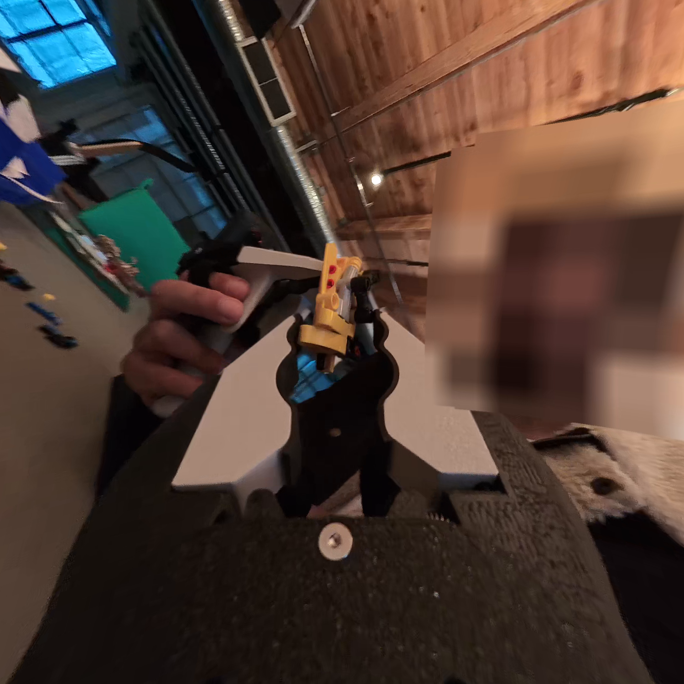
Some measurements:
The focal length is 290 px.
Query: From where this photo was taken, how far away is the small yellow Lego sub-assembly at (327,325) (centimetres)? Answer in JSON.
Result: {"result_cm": 12}
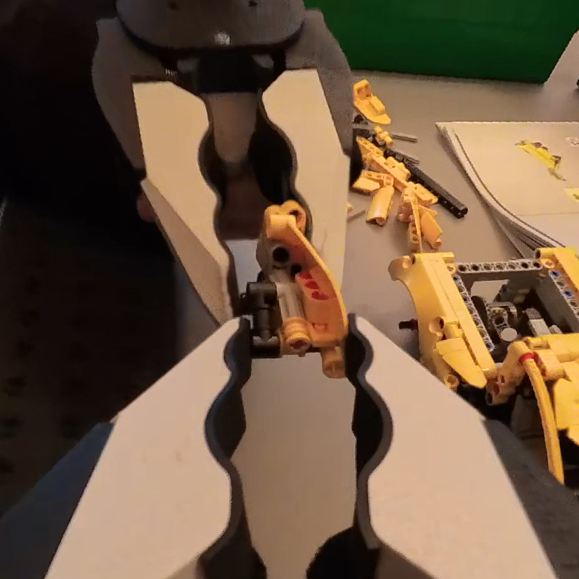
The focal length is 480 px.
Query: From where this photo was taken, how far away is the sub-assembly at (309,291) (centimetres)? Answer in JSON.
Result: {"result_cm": 14}
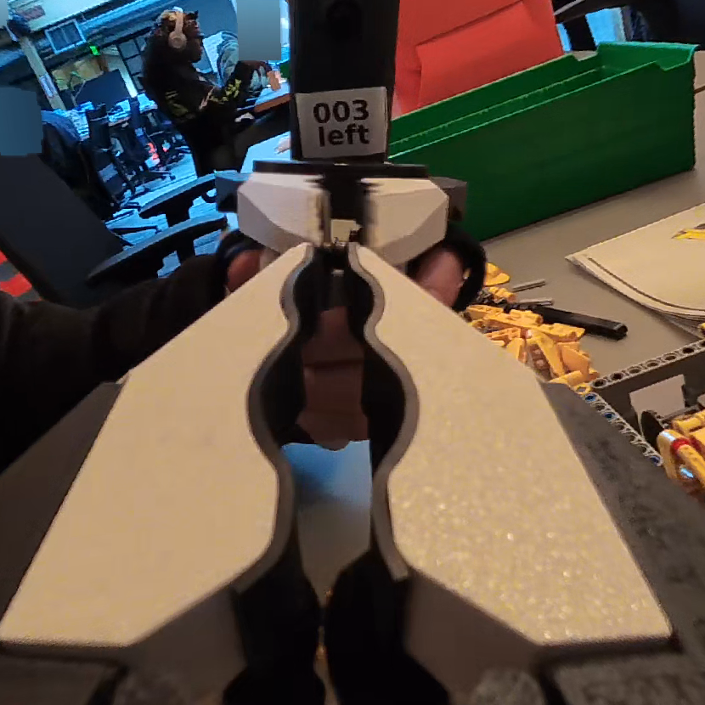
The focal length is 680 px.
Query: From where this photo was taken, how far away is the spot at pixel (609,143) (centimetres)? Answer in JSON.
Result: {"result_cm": 59}
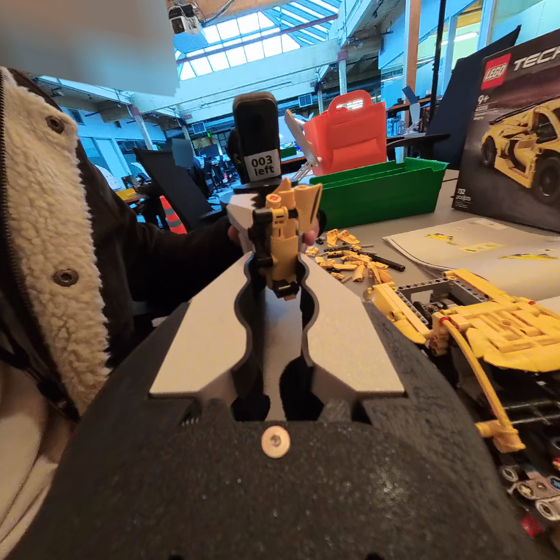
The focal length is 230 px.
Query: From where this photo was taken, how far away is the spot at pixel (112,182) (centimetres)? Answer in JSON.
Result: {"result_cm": 333}
